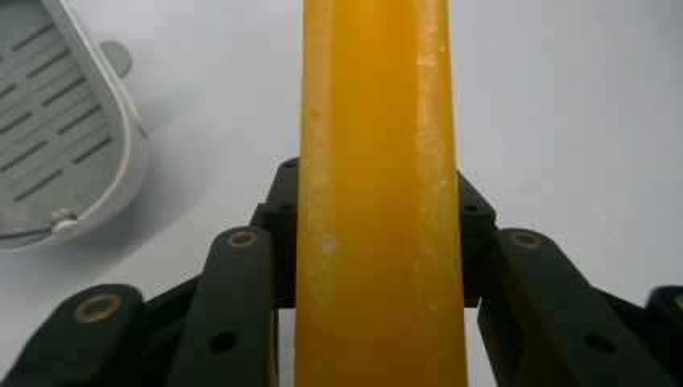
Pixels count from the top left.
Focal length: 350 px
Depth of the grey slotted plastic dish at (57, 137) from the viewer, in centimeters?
15.9
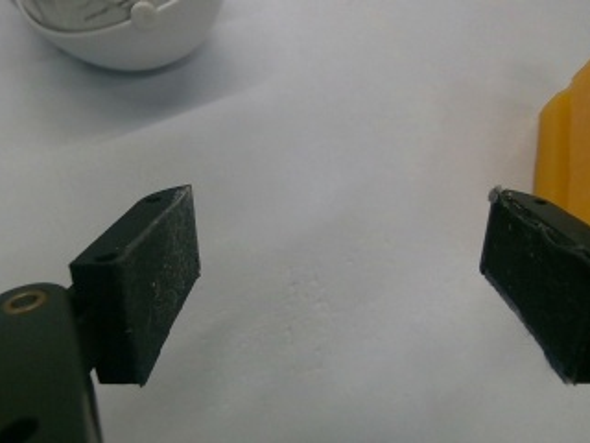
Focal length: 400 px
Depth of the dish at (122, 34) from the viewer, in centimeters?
16.1
